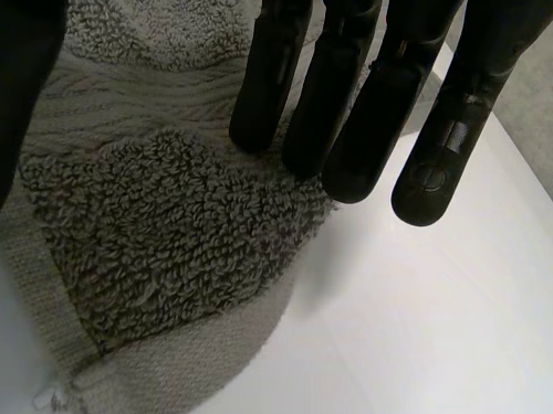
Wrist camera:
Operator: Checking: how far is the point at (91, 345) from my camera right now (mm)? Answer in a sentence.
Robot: The point at (91, 345) is at a depth of 94 mm.
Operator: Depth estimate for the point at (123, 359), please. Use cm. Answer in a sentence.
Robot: Seen from the camera, the point at (123, 359) lies at a depth of 9.6 cm.
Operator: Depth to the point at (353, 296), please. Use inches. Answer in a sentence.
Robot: The depth of the point at (353, 296) is 6.3 in.
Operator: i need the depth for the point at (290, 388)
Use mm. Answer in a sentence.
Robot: From where the picture was taken, the point at (290, 388) is about 122 mm away.
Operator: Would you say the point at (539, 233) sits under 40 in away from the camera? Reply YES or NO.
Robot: YES
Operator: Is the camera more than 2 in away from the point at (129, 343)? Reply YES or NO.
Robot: YES
